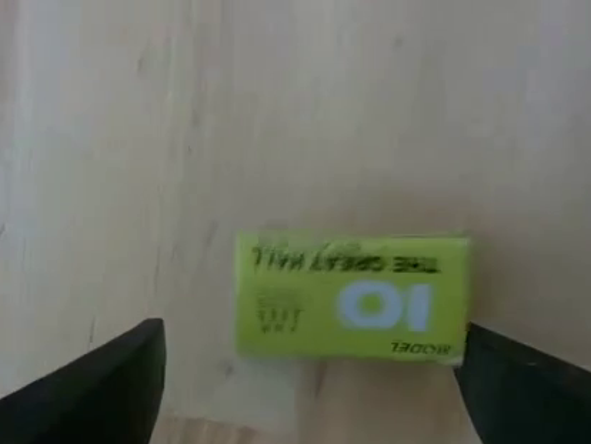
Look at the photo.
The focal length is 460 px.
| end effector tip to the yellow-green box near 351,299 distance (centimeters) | 1.4 |
